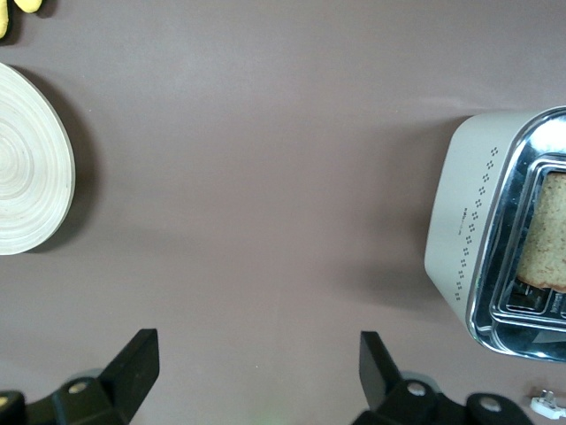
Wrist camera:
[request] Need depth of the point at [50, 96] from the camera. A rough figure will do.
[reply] I'd estimate 51 centimeters.
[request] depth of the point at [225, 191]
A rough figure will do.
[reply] Maybe 52 centimeters.
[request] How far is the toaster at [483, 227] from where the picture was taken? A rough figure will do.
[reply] About 33 centimeters from the camera.
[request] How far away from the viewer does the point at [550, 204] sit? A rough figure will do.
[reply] 31 centimeters from the camera.
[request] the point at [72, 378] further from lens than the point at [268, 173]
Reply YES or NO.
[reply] YES
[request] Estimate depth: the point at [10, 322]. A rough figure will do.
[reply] Around 62 centimeters.
